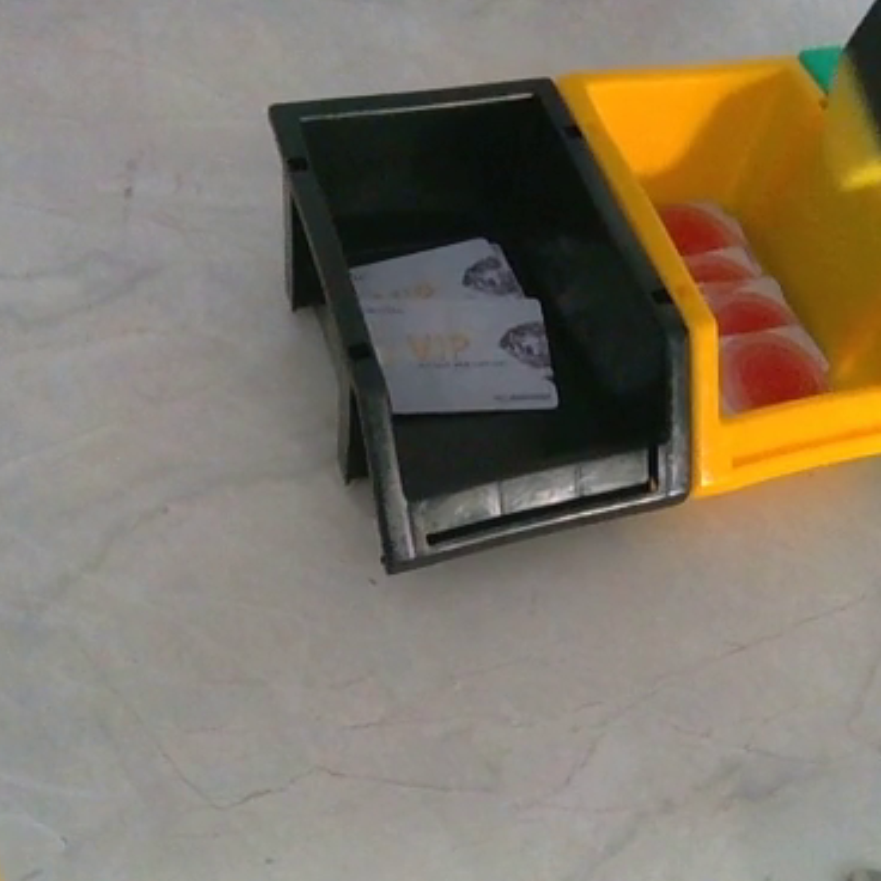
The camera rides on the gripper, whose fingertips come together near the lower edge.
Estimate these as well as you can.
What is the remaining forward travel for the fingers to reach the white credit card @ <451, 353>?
That'd be 324mm.

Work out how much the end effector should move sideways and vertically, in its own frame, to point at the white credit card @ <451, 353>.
You'd move 4mm left and 41mm down.

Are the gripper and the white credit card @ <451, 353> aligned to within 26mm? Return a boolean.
false

